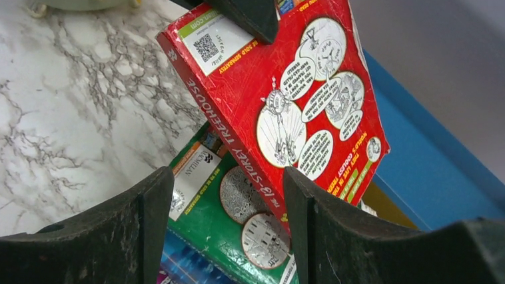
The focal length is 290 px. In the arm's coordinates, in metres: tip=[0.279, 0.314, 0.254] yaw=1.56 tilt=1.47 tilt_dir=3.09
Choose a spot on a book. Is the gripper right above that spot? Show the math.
Book: pixel (283, 94)
Going straight down, the gripper lands at: (182, 224)
Offset right in the image: about 0.038 m
Offset up in the image: about 0.061 m
Image right, in the arm's axes = (cos(yaw), sin(yaw)) = (cos(1.56), sin(1.56)) = (0.011, 1.000)
Image up, in the arm's axes = (-sin(yaw), cos(yaw)) = (-1.000, 0.011)
Move = offset right * image right + offset up * image up = 0.038 * (0.011, 1.000) + 0.061 * (-1.000, 0.011) = (-0.061, 0.039) m
New position = tip + move = (0.279, 0.314) + (-0.061, 0.039) = (0.218, 0.353) m
Distance to move = sqrt((-0.061)^2 + 0.039^2) = 0.072 m
Lined up (within 0.02 m)? 0.072 >= 0.02, so no
